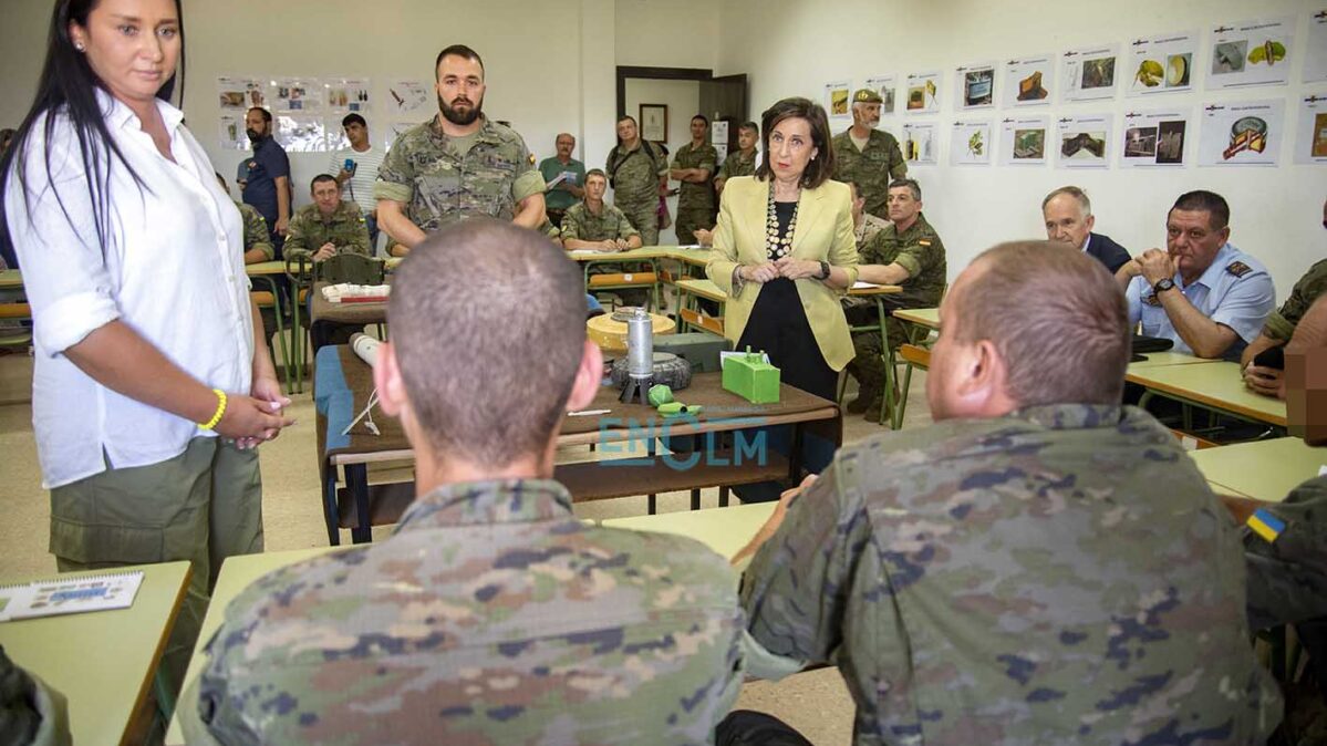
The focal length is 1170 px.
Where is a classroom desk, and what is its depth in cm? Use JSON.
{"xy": [588, 477], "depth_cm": 254.1}
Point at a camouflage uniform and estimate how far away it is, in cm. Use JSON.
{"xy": [1020, 588], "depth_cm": 125.6}
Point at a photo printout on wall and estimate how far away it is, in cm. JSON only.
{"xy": [1242, 133], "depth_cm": 398.6}
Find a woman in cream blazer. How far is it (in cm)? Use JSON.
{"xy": [808, 263], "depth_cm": 283.6}
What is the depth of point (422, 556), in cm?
112.3
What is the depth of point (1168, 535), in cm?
128.1
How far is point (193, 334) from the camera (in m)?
1.718
